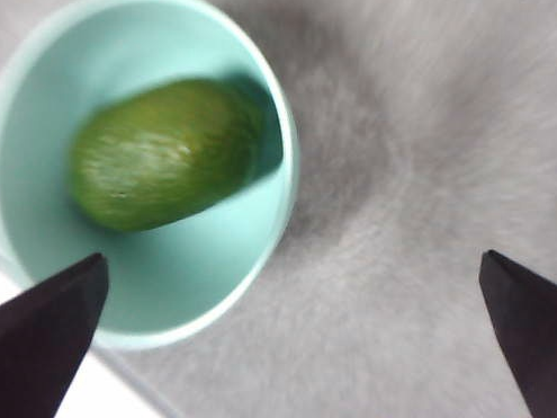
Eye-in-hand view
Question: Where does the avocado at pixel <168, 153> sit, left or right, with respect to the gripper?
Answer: The answer is left.

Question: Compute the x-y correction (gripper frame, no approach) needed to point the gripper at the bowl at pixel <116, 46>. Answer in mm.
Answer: You'd move 73 mm left and 35 mm up.

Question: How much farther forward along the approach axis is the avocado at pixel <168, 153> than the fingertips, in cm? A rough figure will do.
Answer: 6 cm ahead.

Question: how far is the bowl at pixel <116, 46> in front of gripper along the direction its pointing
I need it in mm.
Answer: Estimated 105 mm.

